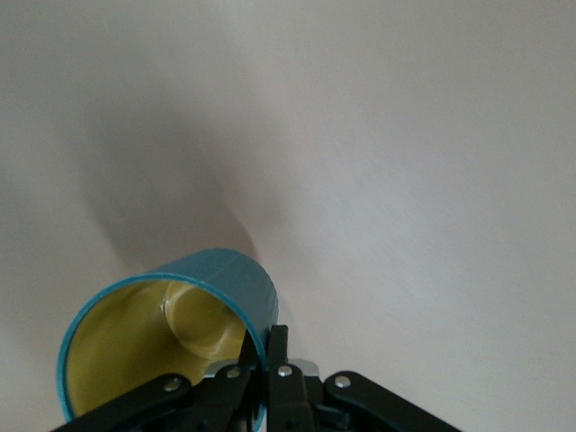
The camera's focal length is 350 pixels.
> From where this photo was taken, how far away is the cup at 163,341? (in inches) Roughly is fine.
8 inches
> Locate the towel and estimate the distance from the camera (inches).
can't see any towel
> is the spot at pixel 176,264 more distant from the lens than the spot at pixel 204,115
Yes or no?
no
